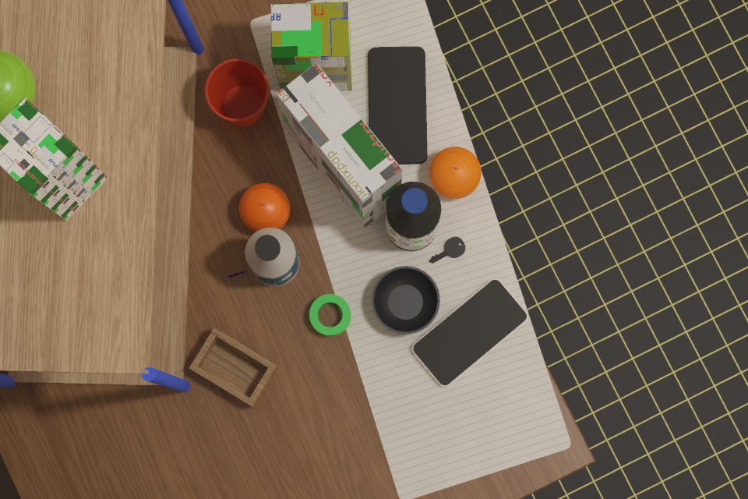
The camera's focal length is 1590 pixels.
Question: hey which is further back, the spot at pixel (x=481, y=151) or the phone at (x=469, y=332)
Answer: That would be the spot at pixel (x=481, y=151).

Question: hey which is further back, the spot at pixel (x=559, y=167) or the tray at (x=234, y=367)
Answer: The spot at pixel (x=559, y=167) lies farther out.

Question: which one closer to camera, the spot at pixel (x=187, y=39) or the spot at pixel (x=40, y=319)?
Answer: The spot at pixel (x=40, y=319).

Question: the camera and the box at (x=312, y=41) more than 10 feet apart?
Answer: No

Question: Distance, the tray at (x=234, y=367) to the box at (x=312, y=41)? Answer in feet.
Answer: My estimate is 1.4 feet.

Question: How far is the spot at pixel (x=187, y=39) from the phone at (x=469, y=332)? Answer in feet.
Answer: Approximately 1.7 feet.

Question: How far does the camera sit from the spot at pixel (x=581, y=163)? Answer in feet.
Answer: About 8.8 feet from the camera.

